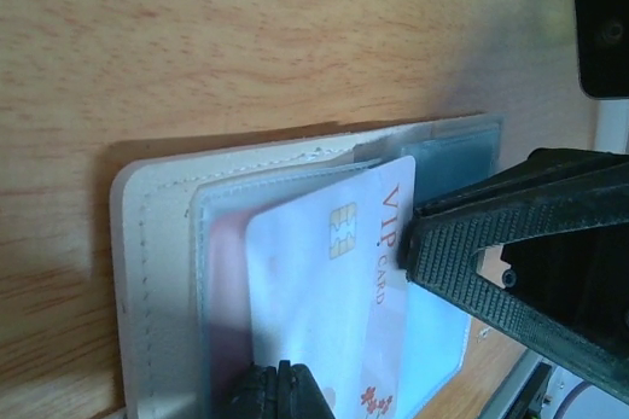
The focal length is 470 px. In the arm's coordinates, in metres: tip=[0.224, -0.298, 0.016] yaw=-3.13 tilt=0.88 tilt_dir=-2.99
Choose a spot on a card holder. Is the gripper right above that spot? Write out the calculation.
Card holder: pixel (155, 211)
Going straight down, the gripper lands at: (243, 371)
Gap right in the picture ≈ -0.022 m
Gap up in the picture ≈ 0.042 m
Picture right, in the arm's axes = (cos(yaw), sin(yaw)) = (cos(-3.13), sin(-3.13)) = (-1.000, -0.012)
Picture up, in the arm's axes = (-sin(yaw), cos(yaw)) = (0.012, -1.000)
Move = gap right · picture right + gap up · picture up = -0.022 · (-1.000, -0.012) + 0.042 · (0.012, -1.000) = (0.023, -0.042) m
Target = tip + move = (0.224, -0.298) + (0.023, -0.042) = (0.247, -0.340) m
Distance to move = √(0.023² + (-0.042)²) = 0.048 m
Lined up (within 0.02 m)? 0.048 ≥ 0.02, so no
